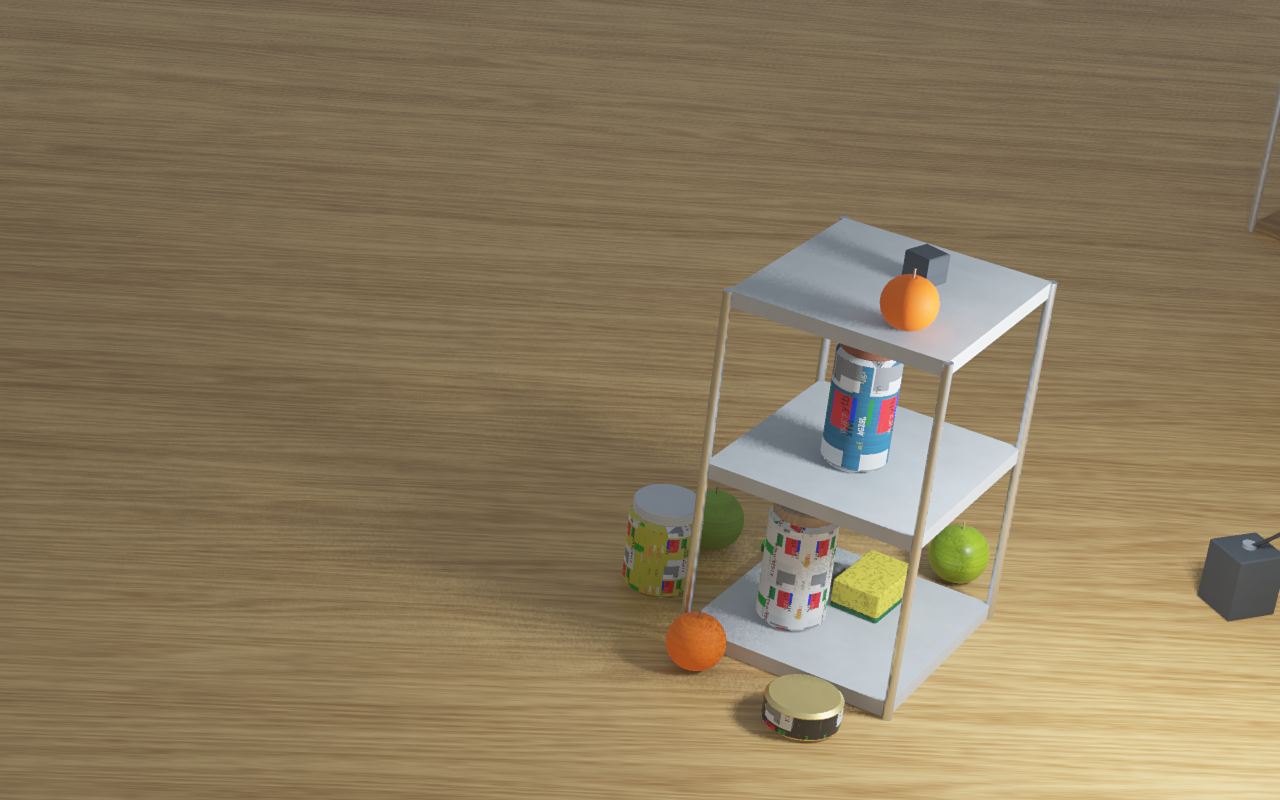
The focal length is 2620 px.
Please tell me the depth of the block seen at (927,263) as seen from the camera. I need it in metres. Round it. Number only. 2.8
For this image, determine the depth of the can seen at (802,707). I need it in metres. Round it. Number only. 2.7
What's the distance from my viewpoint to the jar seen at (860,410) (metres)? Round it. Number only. 2.8
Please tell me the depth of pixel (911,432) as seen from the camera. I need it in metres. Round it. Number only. 2.9
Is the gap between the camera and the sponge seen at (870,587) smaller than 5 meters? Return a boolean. true
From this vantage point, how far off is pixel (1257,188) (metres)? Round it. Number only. 4.2
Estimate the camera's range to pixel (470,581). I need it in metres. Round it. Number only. 3.0
